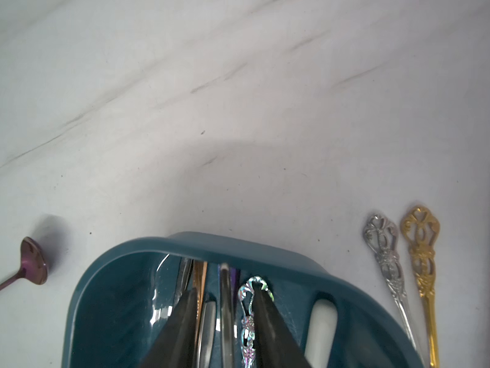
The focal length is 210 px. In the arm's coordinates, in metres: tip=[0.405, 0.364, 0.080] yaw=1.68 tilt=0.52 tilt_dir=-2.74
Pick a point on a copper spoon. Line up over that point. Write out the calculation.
Copper spoon: pixel (33, 265)
Spot straight below the gripper: (238, 258)
Gap right in the picture ≈ -0.173 m
Gap up in the picture ≈ -0.012 m
Picture right, in the arm's axes = (cos(yaw), sin(yaw)) = (cos(1.68), sin(1.68)) = (-0.109, 0.994)
Picture up, in the arm's axes = (-sin(yaw), cos(yaw)) = (-0.994, -0.109)
Move = gap right × picture right + gap up × picture up = -0.173 × (-0.109, 0.994) + (-0.012) × (-0.994, -0.109) = (0.031, -0.171) m
New position = tip + move = (0.405, 0.364) + (0.031, -0.171) = (0.436, 0.193) m
Distance to move = √(0.031² + (-0.171)²) = 0.174 m
Lined up before moving (within 0.02 m)? 0.174 ≥ 0.02, so no
